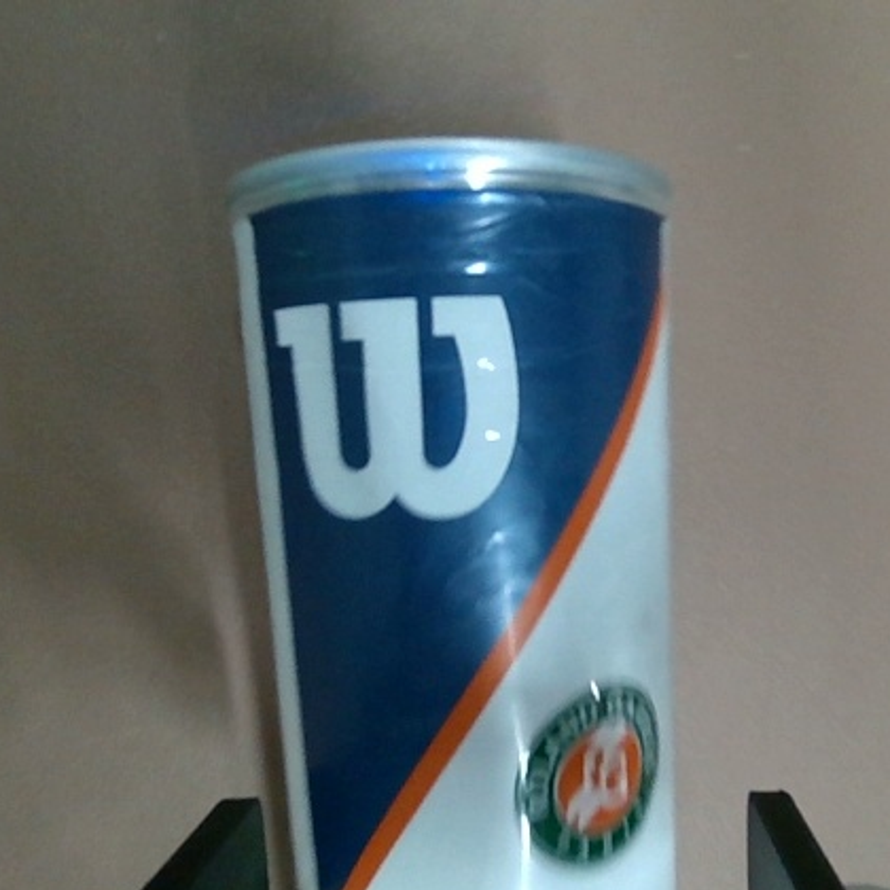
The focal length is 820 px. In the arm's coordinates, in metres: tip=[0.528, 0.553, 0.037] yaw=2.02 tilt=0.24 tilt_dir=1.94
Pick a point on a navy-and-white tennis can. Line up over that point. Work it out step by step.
Navy-and-white tennis can: pixel (456, 295)
Where the gripper would land: (508, 810)
Gap right in the picture ≈ -0.013 m
Gap up in the picture ≈ 0.096 m
Picture right, in the arm's axes = (cos(yaw), sin(yaw)) = (cos(2.02), sin(2.02)) = (-0.434, 0.901)
Picture up, in the arm's axes = (-sin(yaw), cos(yaw)) = (-0.901, -0.434)
Move = gap right × picture right + gap up × picture up = -0.013 × (-0.434, 0.901) + 0.096 × (-0.901, -0.434) = (-0.081, -0.053) m
New position = tip + move = (0.528, 0.553) + (-0.081, -0.053) = (0.447, 0.500) m
Distance to move = √((-0.081)² + (-0.053)²) = 0.097 m
Lined up to begin with (within 0.02 m)? 0.097 ≥ 0.02, so no
